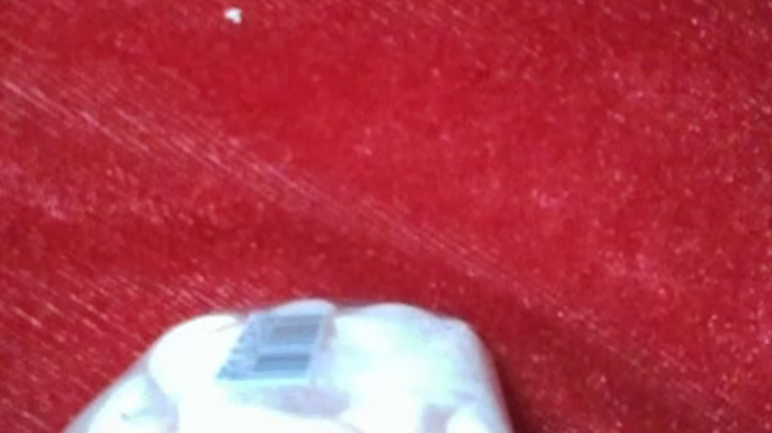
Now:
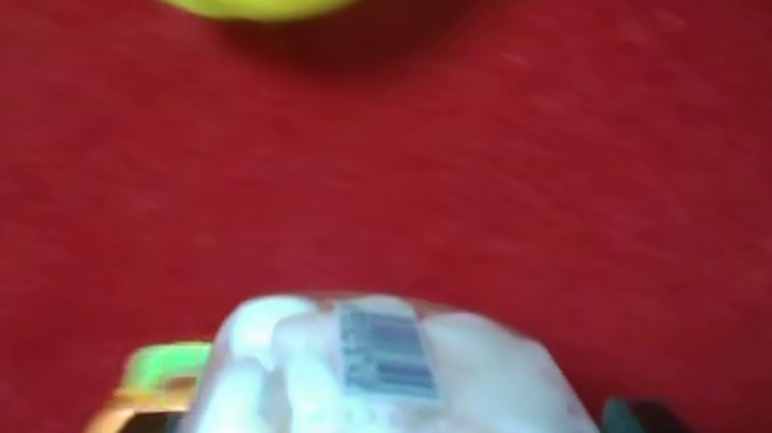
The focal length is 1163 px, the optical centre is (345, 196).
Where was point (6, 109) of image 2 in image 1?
out of view
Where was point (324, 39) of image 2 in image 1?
out of view
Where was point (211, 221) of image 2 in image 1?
out of view
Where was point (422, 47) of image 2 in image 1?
out of view
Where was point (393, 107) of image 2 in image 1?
out of view
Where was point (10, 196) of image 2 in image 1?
out of view
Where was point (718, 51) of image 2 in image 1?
out of view
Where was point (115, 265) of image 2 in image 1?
out of view
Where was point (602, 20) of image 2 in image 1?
out of view
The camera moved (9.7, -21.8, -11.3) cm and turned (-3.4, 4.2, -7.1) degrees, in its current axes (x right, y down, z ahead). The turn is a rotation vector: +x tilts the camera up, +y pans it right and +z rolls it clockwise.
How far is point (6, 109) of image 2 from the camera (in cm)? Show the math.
Match in image 1: out of view, so can't triangulate
Depth by eye ≈ 22.1 cm
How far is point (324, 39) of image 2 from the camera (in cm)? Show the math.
Match in image 1: out of view, so can't triangulate
Depth by eye ≈ 21.9 cm
